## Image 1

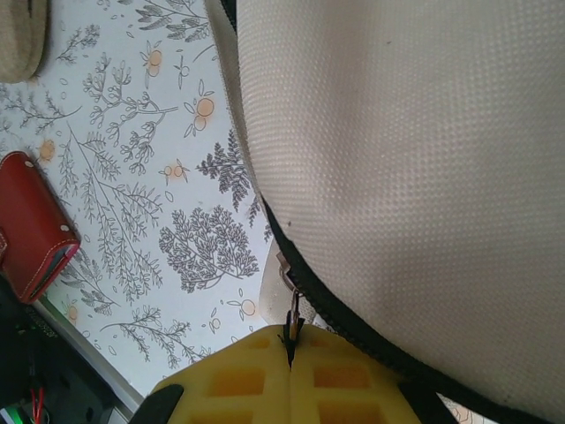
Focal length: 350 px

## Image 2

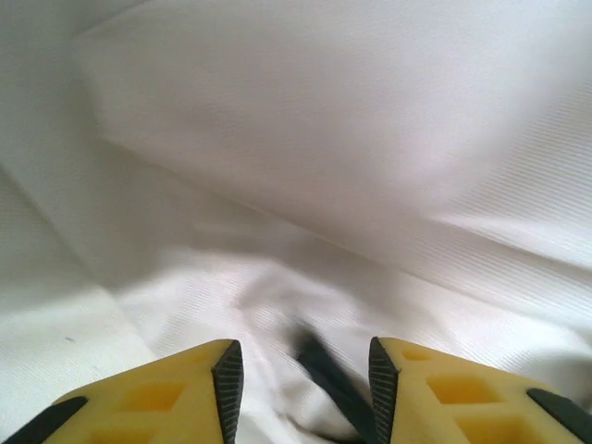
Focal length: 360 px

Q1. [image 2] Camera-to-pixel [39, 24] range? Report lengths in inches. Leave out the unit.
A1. 4

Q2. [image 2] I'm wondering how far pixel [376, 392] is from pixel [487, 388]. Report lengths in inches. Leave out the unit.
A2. 1

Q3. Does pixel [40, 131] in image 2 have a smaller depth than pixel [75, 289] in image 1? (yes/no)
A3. Yes.

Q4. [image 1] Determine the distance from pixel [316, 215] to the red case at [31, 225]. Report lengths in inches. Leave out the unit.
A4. 11

